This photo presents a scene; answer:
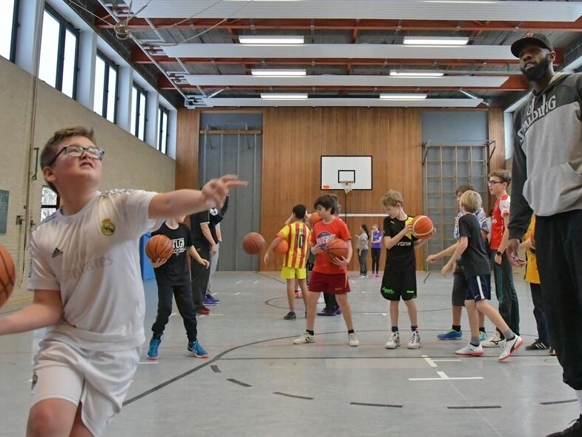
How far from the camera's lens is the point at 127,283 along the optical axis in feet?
5.21

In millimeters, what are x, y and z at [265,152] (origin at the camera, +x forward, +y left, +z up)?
(17301, 1000, 2552)

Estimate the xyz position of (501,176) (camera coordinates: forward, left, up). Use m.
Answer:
(4.40, -2.08, 0.42)

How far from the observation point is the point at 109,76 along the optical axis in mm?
12968

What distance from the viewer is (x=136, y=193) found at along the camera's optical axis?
1.58 metres

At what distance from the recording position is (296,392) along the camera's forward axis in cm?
307

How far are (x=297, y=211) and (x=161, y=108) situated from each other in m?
12.7

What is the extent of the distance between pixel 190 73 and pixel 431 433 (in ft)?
47.9

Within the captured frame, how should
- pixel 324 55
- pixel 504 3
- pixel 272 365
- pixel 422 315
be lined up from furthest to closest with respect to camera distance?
1. pixel 324 55
2. pixel 504 3
3. pixel 422 315
4. pixel 272 365

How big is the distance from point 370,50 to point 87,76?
24.0ft

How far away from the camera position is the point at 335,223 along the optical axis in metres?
4.96

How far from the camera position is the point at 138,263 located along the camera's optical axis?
1.66 metres

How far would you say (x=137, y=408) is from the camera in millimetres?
2715

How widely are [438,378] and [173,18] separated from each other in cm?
1057

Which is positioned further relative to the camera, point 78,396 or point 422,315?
point 422,315

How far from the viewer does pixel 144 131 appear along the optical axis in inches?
627

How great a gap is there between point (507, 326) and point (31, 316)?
4009 mm

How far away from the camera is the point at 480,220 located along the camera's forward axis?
4.58m

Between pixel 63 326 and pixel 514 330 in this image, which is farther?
pixel 514 330

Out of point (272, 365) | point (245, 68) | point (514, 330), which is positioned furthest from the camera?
point (245, 68)

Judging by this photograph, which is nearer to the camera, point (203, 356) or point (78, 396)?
point (78, 396)

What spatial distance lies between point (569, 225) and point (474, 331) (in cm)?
231

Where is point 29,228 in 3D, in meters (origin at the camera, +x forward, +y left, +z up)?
(8.74, 5.10, -0.19)
